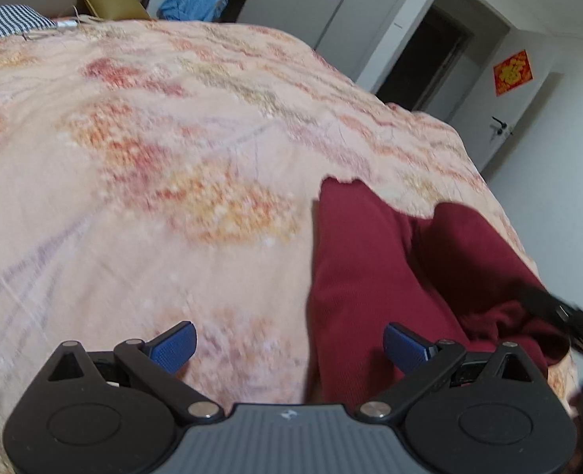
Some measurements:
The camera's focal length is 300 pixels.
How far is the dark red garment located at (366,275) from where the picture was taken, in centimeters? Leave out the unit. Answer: 21.7
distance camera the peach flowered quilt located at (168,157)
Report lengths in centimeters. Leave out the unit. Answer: 26.7
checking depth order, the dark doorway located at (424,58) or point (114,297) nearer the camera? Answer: point (114,297)
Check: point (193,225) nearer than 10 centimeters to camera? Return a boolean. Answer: false
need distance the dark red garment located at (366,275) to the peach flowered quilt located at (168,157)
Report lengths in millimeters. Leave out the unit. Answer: 216
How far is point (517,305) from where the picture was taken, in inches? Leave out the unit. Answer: 7.4
